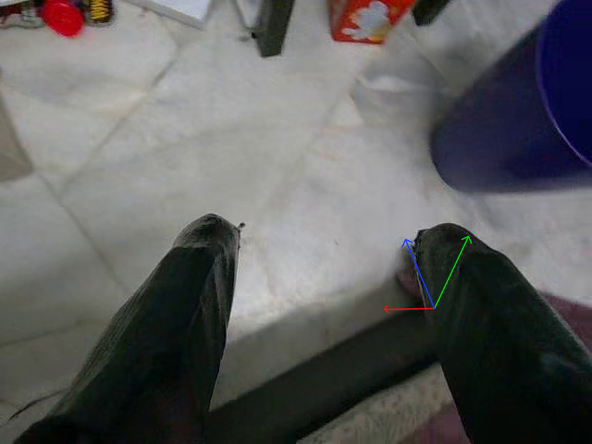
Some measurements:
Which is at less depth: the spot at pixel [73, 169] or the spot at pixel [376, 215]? spot at pixel [73, 169]
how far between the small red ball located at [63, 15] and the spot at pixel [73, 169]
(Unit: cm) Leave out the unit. 24.2
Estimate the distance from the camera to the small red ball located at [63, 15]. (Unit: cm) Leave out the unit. 59.2
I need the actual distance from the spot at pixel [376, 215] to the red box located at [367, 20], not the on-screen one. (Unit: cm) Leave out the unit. 35.4
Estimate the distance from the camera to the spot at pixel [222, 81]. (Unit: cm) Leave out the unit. 66.7
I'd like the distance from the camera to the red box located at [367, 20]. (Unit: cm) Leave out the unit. 67.3
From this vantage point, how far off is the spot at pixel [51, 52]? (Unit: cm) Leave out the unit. 60.6
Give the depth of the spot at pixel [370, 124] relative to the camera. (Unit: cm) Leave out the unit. 73.2
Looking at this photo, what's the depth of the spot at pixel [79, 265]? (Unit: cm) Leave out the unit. 58.9
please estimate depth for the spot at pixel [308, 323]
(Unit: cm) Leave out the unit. 65.3
